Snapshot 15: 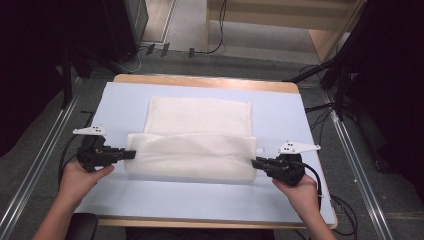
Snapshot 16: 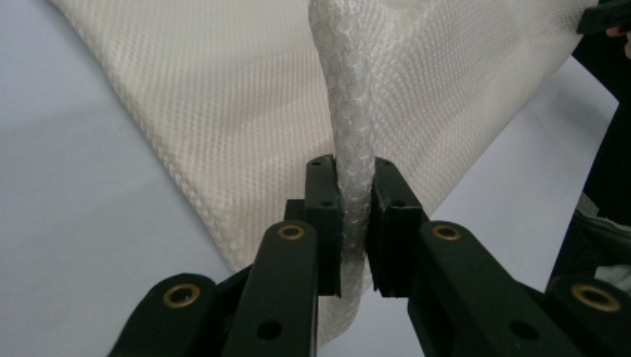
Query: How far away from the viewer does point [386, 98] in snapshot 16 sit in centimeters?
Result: Depth: 17.7cm.
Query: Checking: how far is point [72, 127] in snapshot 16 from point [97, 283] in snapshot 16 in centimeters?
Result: Best guess: 8.3cm.
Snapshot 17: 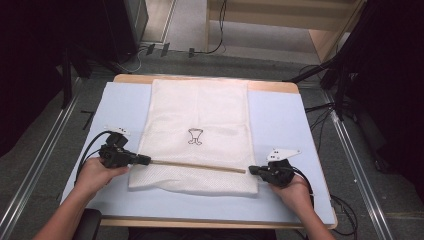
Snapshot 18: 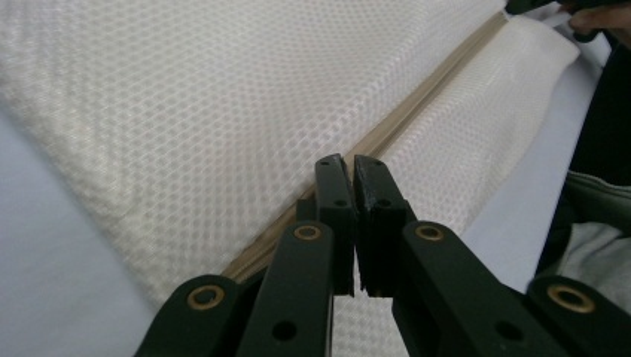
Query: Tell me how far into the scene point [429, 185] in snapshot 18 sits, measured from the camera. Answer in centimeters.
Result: The camera is 17.0cm from point [429, 185] in snapshot 18.
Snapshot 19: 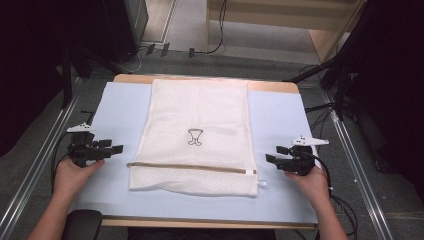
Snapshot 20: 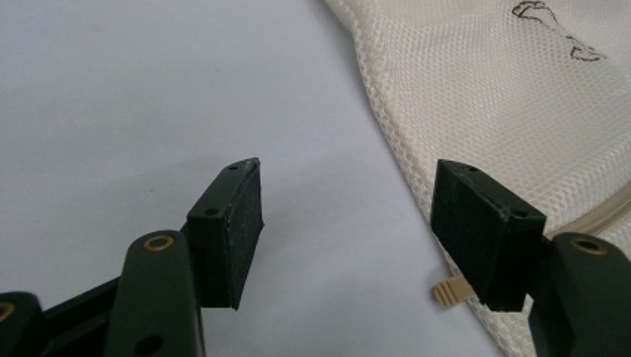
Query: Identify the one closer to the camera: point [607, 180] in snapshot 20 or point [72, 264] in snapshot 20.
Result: Point [72, 264] in snapshot 20 is nearer.
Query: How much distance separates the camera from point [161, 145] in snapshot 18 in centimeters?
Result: Maybe 11.1cm.
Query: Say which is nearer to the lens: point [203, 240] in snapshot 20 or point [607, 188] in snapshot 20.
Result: Should be point [203, 240] in snapshot 20.
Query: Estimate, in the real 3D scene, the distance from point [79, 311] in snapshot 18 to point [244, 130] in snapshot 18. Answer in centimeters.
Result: My estimate is 8.3cm.
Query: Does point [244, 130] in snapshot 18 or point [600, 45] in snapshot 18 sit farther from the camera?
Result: point [600, 45] in snapshot 18
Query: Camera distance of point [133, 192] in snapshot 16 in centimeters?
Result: Around 16.4cm.
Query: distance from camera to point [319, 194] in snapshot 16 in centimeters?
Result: The depth is 8.7cm.
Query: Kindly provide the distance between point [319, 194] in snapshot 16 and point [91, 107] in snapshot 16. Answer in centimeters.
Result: About 15.7cm, straight-line.
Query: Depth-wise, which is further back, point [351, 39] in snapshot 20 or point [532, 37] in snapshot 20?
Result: Farther: point [532, 37] in snapshot 20
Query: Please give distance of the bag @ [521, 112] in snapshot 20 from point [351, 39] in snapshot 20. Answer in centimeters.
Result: Best guess: 11.8cm.
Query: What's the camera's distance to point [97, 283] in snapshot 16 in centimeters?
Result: It's 14.1cm away.
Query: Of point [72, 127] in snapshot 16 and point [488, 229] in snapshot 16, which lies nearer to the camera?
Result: Point [72, 127] in snapshot 16 is nearer the lens.
